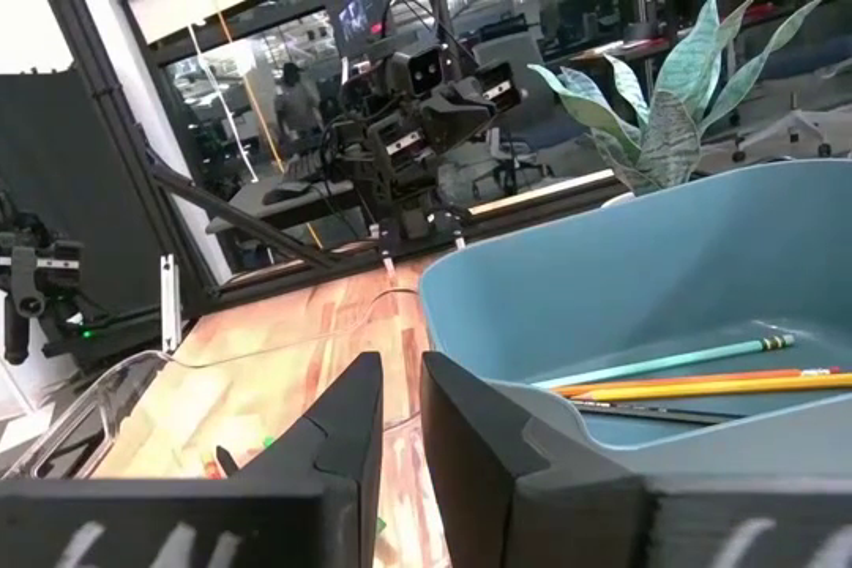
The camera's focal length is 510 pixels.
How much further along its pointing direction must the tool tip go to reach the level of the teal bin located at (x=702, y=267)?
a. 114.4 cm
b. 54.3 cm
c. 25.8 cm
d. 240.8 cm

c

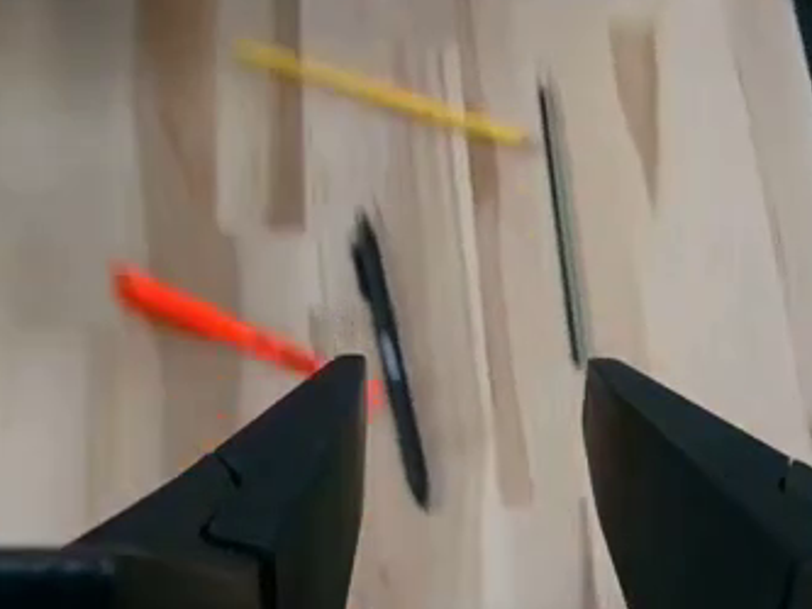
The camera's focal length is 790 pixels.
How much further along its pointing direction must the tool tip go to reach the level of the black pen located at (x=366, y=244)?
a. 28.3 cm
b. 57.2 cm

a

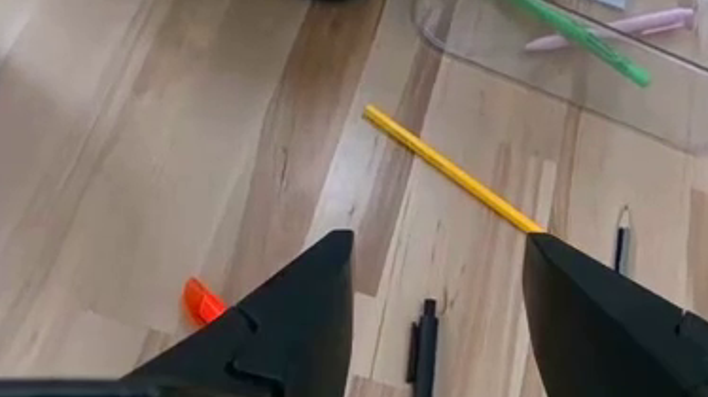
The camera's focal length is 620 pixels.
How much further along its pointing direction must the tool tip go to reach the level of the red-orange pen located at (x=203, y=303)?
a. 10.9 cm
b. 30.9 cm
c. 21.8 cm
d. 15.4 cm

d

